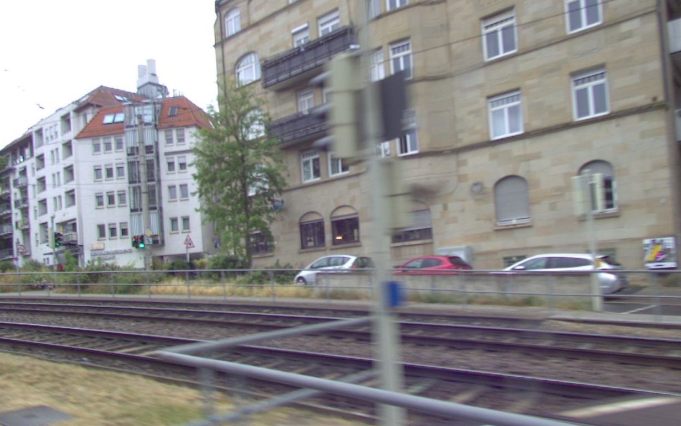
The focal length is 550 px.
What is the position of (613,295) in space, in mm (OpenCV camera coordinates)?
(5177, 1532, 10398)

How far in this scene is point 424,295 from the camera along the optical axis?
15.2 meters

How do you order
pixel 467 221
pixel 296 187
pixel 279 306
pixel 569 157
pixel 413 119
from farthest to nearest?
pixel 296 187 > pixel 467 221 > pixel 569 157 > pixel 279 306 > pixel 413 119

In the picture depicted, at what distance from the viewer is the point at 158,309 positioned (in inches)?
669

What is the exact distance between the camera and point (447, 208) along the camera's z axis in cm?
2493

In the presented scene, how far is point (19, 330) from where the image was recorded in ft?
43.5

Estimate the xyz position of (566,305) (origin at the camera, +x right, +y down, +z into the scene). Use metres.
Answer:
(5.22, 2.09, 12.66)

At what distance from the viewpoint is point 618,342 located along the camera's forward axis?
29.7ft

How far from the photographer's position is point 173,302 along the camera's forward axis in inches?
694

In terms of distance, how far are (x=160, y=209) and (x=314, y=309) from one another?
45660mm

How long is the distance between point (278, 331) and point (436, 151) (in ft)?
50.6

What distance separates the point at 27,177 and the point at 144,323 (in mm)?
69424

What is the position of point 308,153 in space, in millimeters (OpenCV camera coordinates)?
(-1752, -3156, 30861)

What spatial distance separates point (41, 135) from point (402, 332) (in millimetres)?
70972

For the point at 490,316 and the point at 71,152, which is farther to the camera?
the point at 71,152

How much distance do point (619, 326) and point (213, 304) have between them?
11.0m

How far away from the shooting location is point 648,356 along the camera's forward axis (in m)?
7.49

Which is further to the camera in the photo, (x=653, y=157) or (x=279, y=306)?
(x=653, y=157)

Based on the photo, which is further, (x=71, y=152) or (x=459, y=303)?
(x=71, y=152)

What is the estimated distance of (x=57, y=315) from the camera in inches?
651

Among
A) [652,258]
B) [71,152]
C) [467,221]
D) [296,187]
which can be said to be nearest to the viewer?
[652,258]

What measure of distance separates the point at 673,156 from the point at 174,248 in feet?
150

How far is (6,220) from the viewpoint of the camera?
7762 centimetres
